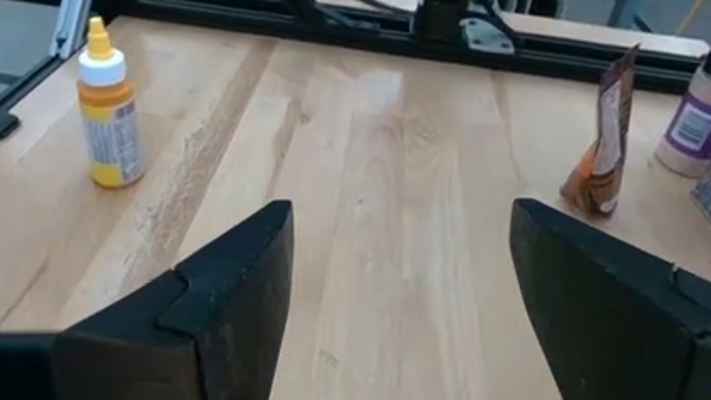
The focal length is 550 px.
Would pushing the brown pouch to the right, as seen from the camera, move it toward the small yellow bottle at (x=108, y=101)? no
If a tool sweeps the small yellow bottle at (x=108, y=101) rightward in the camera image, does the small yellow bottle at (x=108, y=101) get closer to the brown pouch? yes
